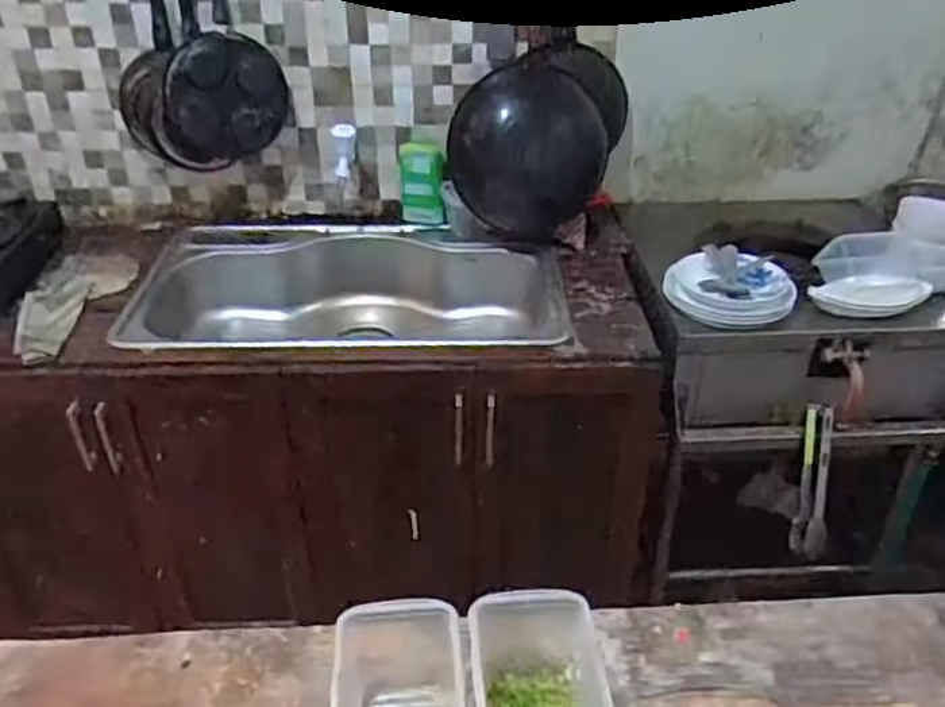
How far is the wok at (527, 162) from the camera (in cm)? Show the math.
Edge pixels: (527, 63), (527, 241)
Actual size ≈ 36.6 cm
Size in pixels = 241 - 63 = 178 px
Focal length ≈ 810 px
Depth = focal length · actual size / size in pixels = 810 · 36.6 / 178 = 166.6 cm
